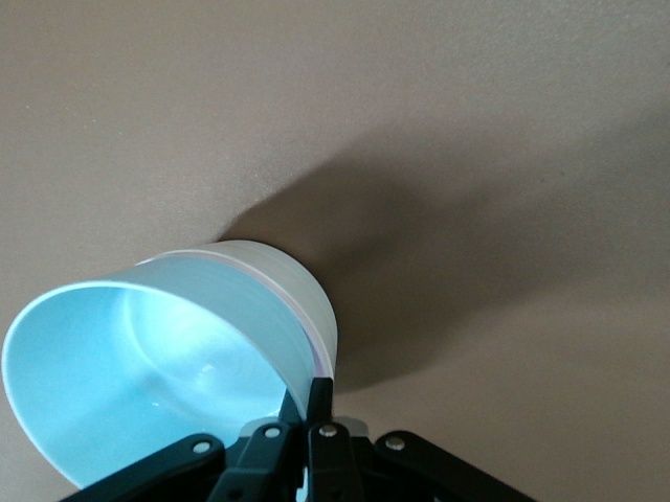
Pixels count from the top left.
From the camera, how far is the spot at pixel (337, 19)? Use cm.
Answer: 16.4 cm
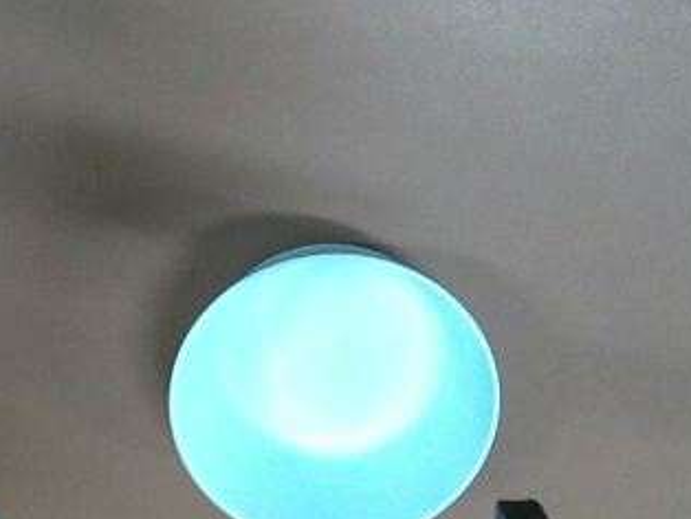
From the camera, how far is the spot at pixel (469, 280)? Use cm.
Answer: 34.3 cm
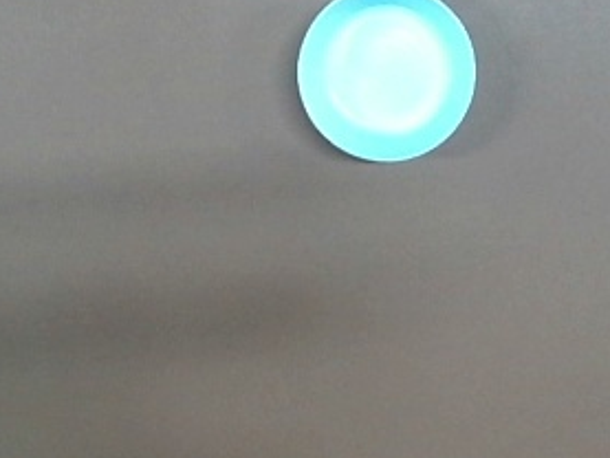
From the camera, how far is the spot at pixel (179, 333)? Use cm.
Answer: 66.4 cm
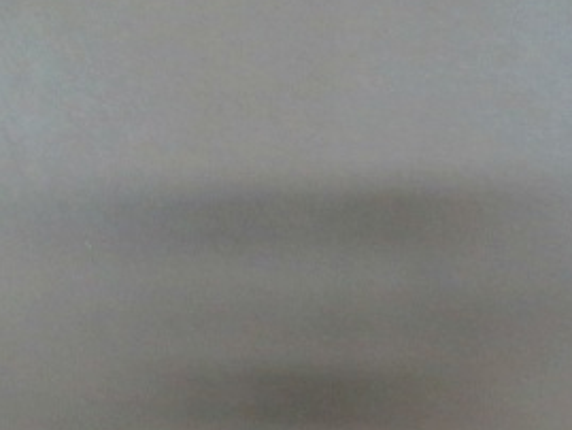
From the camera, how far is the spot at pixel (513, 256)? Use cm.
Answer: 37.4 cm
